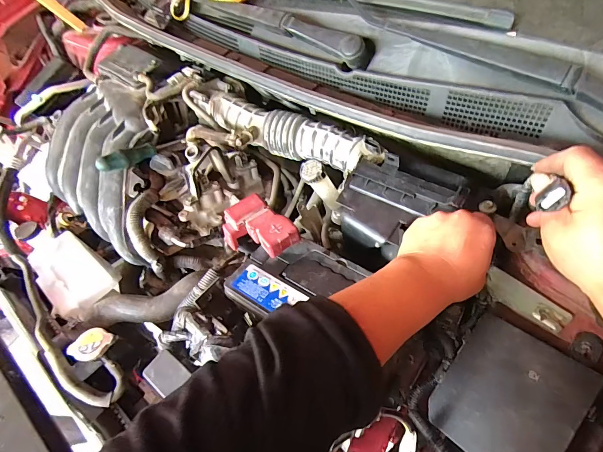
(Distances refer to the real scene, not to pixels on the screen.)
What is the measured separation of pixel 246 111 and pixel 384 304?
0.499m

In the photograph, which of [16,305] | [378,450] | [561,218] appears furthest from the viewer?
[16,305]

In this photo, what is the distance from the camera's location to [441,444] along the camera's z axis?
0.415 metres

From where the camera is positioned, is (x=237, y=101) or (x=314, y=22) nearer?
(x=314, y=22)

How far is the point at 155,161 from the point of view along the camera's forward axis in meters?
0.654

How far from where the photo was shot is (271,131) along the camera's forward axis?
0.636m

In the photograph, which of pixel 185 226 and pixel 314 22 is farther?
pixel 185 226

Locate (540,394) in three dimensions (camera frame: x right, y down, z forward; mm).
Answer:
(281, 198, 358)

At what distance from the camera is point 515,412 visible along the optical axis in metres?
0.363

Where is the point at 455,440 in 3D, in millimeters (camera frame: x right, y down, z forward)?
(190, 263, 382)

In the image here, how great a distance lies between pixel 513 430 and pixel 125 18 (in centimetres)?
94.3

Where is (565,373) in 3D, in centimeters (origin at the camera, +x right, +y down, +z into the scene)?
(31.1, 17.3, 35.6)

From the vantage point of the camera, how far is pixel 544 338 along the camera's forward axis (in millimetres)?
403

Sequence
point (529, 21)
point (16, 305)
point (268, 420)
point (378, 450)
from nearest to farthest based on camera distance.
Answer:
point (268, 420) → point (529, 21) → point (378, 450) → point (16, 305)

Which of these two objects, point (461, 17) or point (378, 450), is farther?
point (378, 450)

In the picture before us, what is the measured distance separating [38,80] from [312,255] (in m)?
0.895

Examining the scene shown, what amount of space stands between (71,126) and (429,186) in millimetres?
721

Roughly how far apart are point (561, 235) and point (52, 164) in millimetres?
868

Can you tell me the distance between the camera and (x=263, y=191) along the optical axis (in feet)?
2.394

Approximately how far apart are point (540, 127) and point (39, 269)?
2.649 ft

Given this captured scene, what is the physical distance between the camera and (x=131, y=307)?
1.824 ft

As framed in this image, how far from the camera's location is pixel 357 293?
294 millimetres

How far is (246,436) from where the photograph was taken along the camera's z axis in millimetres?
205
